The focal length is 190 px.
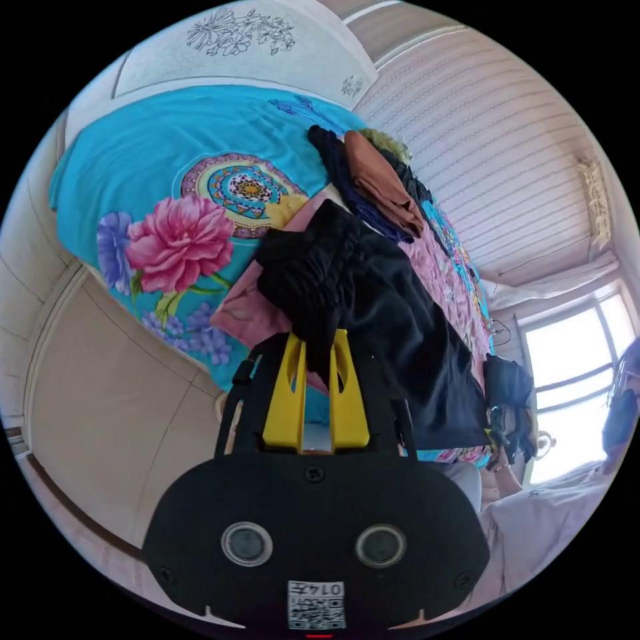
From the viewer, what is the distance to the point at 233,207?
208 millimetres

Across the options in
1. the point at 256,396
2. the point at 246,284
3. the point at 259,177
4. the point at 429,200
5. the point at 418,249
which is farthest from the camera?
the point at 429,200

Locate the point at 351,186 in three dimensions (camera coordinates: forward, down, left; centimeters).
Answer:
(34.9, -31.4, -6.6)

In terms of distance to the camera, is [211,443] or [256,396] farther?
[211,443]

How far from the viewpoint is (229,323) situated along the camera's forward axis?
18.9 centimetres

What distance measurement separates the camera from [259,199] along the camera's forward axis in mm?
234

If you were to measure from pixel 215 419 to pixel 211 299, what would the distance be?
2.173 ft

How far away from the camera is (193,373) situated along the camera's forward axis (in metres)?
0.631

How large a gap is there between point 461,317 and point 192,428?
125.5cm

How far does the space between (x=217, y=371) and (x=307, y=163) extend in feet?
1.537

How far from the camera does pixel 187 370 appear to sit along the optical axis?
0.618 meters

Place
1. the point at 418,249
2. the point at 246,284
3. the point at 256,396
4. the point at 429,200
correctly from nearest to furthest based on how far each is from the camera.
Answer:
the point at 256,396, the point at 246,284, the point at 418,249, the point at 429,200

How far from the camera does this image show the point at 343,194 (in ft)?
1.163

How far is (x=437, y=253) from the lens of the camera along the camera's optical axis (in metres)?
0.694

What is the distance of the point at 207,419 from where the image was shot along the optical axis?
0.609m

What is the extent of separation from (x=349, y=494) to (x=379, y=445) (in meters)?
0.022

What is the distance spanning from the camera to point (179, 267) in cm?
17.3

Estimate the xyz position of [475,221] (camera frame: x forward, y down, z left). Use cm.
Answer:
(152.6, -121.4, -177.8)

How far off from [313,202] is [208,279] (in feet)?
0.752

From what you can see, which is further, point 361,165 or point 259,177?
point 361,165

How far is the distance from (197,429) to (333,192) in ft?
2.907

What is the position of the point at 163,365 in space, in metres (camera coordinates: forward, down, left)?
(0.568, 0.148, 0.615)

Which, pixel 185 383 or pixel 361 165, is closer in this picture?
pixel 361 165
